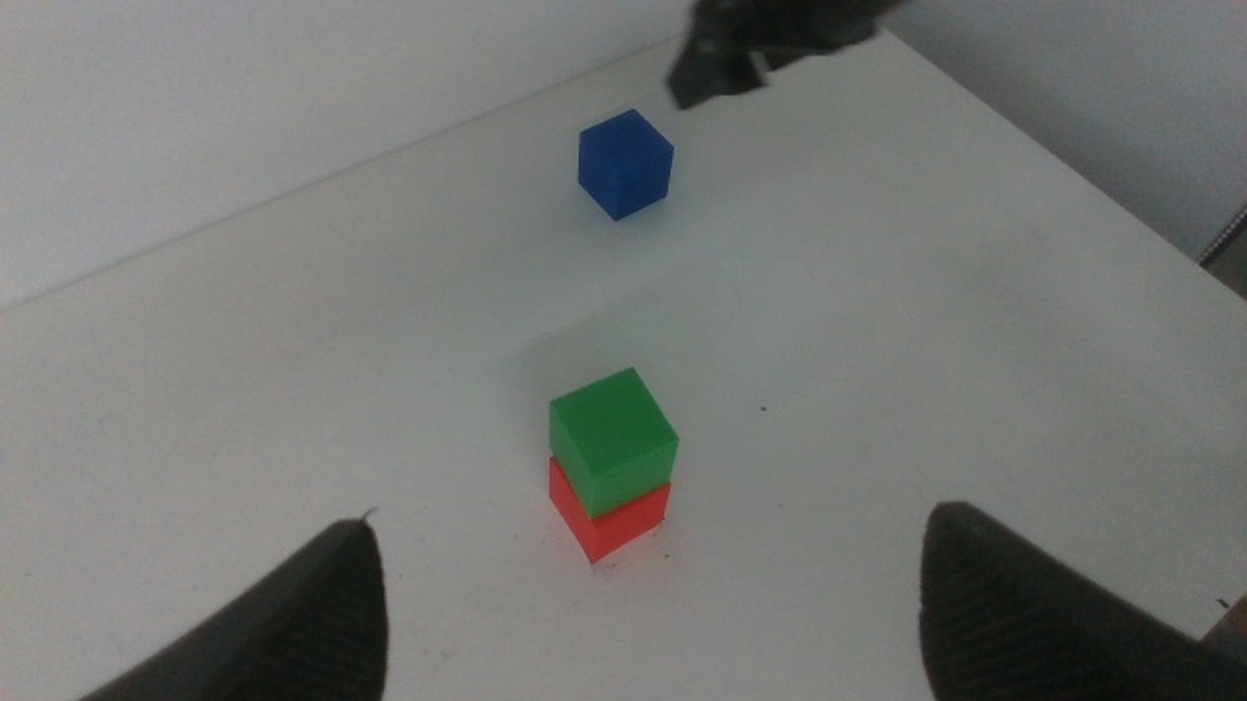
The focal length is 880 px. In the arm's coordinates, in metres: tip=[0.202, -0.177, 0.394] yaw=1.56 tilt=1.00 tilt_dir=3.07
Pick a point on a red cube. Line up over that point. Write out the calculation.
Red cube: pixel (616, 528)
Where the gripper would land: below the picture
Gap right in the picture: about 0.014 m
Gap up in the picture: about 0.156 m
Picture right, in the arm's axes = (cos(yaw), sin(yaw)) = (cos(1.56), sin(1.56)) = (0.011, 1.000)
Picture up, in the arm's axes = (-sin(yaw), cos(yaw)) = (-1.000, 0.011)
Move = gap right * picture right + gap up * picture up = 0.014 * (0.011, 1.000) + 0.156 * (-1.000, 0.011) = (-0.156, 0.016) m
New position = tip + move = (0.202, -0.177) + (-0.156, 0.016) = (0.046, -0.161) m
Length of the move = sqrt((-0.156)^2 + 0.016^2) = 0.157 m
Already lined up (within 0.02 m)? 0.157 >= 0.02, so no
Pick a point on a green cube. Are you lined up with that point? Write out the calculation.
Green cube: pixel (614, 433)
Where the gripper would land: below the picture
Gap right in the picture: about 0.011 m
Gap up in the picture: about 0.174 m
Picture right, in the arm's axes = (cos(yaw), sin(yaw)) = (cos(1.56), sin(1.56)) = (0.011, 1.000)
Picture up, in the arm's axes = (-sin(yaw), cos(yaw)) = (-1.000, 0.011)
Move = gap right * picture right + gap up * picture up = 0.011 * (0.011, 1.000) + 0.174 * (-1.000, 0.011) = (-0.174, 0.013) m
New position = tip + move = (0.202, -0.177) + (-0.174, 0.013) = (0.028, -0.164) m
Length of the move = sqrt((-0.174)^2 + 0.013^2) = 0.174 m
Lined up (within 0.02 m)? 0.174 >= 0.02, so no
